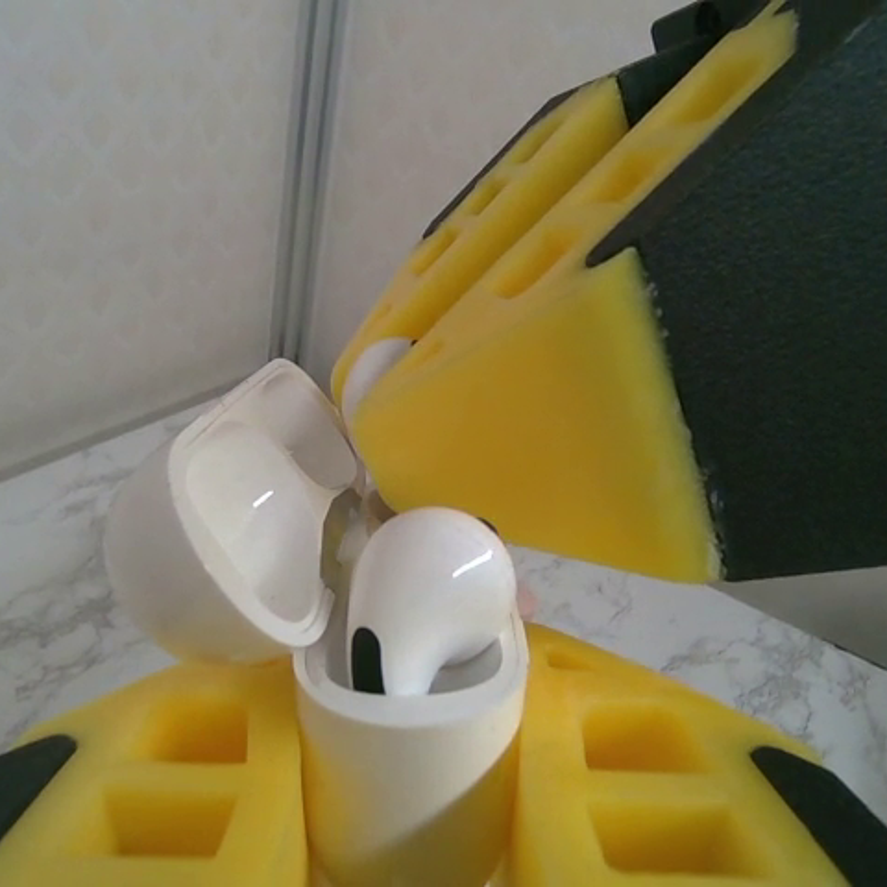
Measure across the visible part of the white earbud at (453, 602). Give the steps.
Actual size ≈ 1.5 cm
Edge pixels: (350, 602), (514, 602)
Size in the image = 514 - 350 = 164 px
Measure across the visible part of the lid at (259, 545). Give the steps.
Actual size ≈ 2.1 cm
Edge pixels: (175, 441), (324, 625)
Size in the image = √((324 - 175)² + (625 - 441)²) = 237 px
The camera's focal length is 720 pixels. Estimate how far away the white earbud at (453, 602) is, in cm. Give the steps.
Distance from the camera = focal length × actual size / size in the image = 720 × 1.5 / 164 = 6.6 cm
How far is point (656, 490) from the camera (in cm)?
6.8
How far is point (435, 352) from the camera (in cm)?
8.0
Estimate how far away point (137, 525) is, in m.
0.056
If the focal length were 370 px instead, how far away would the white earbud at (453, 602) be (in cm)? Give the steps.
Distance from the camera = focal length × actual size / size in the image = 370 × 1.5 / 164 = 3.4 cm
